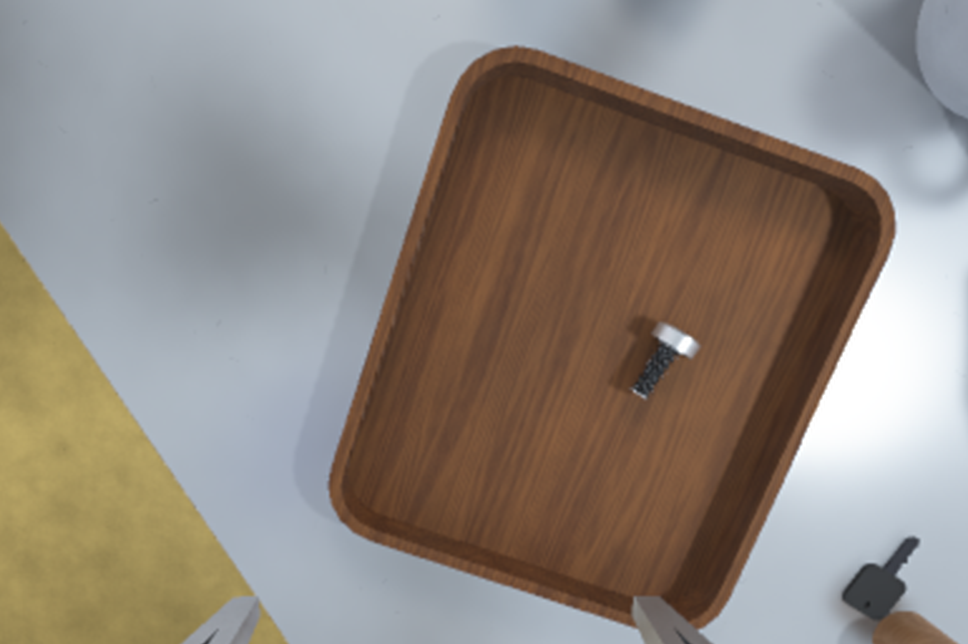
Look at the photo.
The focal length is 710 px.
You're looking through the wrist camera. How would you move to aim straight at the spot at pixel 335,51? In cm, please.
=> Lining up the fingers on the spot at pixel 335,51 means moving them 5.2 cm left and 15.1 cm up.
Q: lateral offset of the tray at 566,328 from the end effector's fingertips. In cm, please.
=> To line the gripper up with the tray at 566,328, it needs to move 6.1 cm right.
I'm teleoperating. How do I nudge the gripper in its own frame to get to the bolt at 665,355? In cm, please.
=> From the current fingertip position, the bolt at 665,355 is reached by moving 10.5 cm right, 1.1 cm up and 21.6 cm forward.
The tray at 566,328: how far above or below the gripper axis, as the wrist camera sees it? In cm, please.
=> In tool coordinates, the vertical delta from the gripper's pointing axis to the tray at 566,328 is 2.2 cm up.
